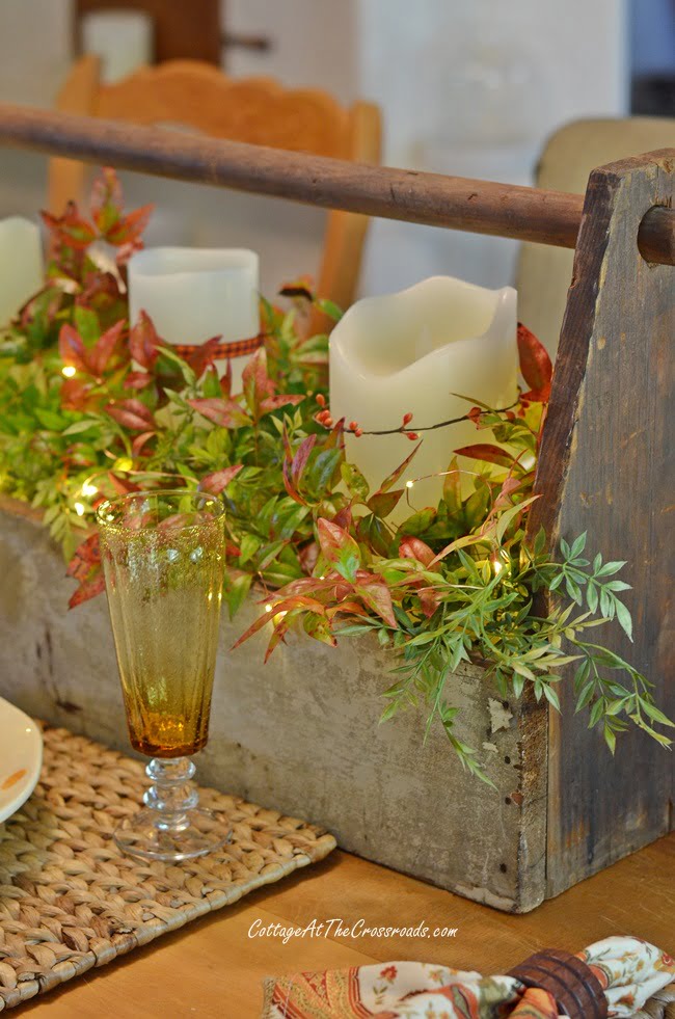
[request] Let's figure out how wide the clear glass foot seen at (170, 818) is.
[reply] 5.5 centimeters
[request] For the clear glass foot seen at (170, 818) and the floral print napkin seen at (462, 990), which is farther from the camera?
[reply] the clear glass foot
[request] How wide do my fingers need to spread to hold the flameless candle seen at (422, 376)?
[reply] 9.8 centimeters
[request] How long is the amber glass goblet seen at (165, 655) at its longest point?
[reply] 18.7 centimeters
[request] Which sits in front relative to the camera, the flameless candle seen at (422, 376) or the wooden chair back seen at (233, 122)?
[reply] the flameless candle
